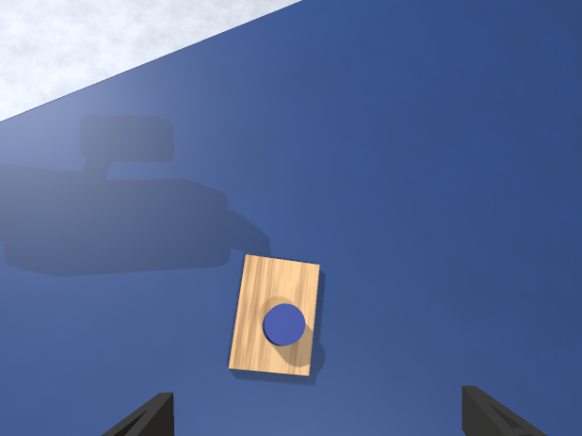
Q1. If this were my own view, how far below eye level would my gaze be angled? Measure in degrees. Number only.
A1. 70

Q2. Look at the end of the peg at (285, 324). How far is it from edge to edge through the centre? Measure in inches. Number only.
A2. 1

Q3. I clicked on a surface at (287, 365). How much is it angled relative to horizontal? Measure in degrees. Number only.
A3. 0

